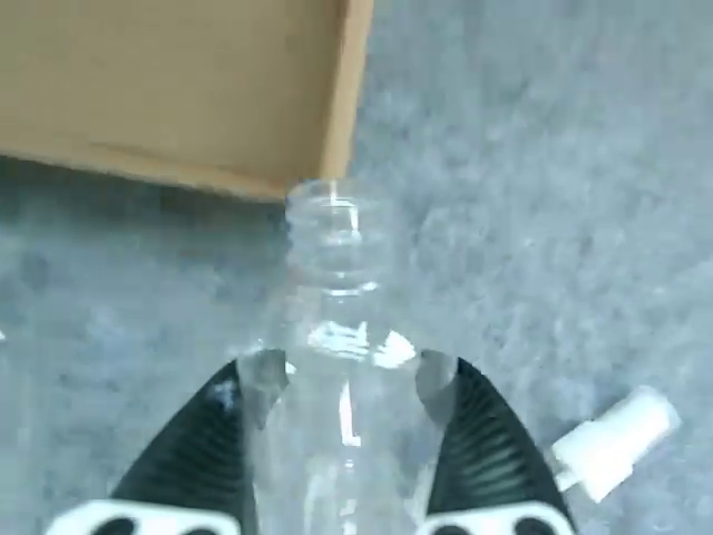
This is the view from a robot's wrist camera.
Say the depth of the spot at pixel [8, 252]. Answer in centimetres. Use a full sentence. The spot at pixel [8, 252] lies at roughly 16.1 cm from the camera.
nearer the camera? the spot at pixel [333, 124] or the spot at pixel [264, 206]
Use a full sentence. Of the spot at pixel [333, 124] and the spot at pixel [264, 206], the camera is closer to the spot at pixel [333, 124].
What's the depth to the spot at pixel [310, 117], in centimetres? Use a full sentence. The distance from the camera to the spot at pixel [310, 117] is 15.9 cm.
